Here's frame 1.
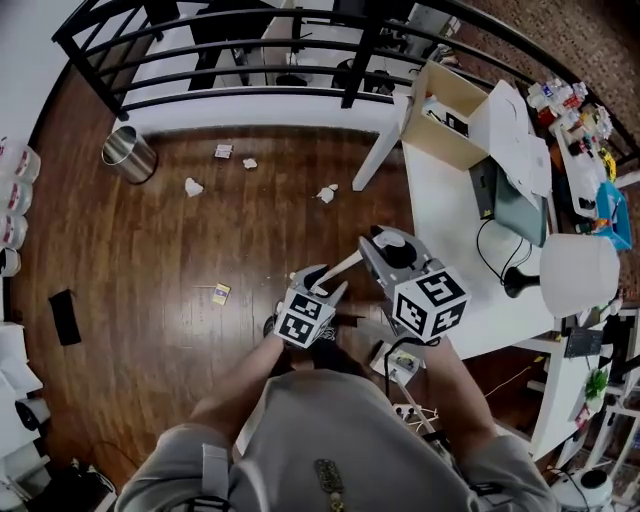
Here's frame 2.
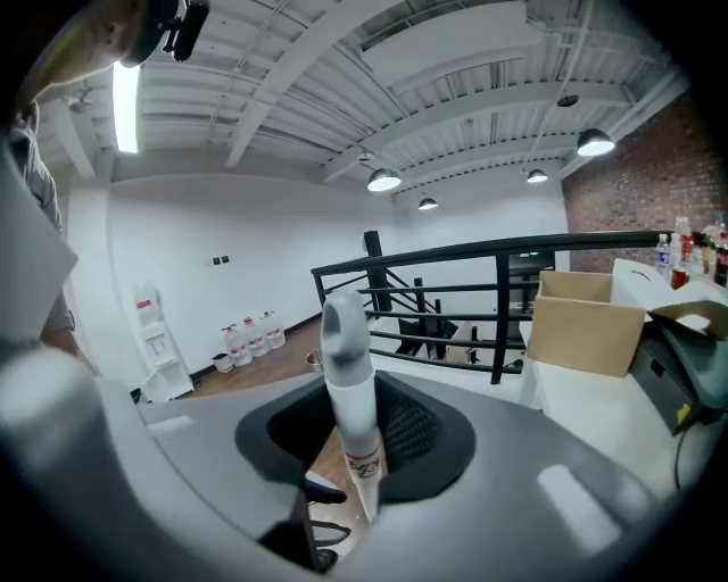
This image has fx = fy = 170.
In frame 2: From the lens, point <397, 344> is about 255 centimetres away.
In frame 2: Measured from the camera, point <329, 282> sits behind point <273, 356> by 136 centimetres.
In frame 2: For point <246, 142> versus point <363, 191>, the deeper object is point <363, 191>.
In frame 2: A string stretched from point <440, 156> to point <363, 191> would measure 216 centimetres.
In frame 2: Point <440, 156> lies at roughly 323 centimetres from the camera.
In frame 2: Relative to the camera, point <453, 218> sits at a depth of 489 centimetres.
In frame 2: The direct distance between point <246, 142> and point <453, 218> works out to 555 centimetres.
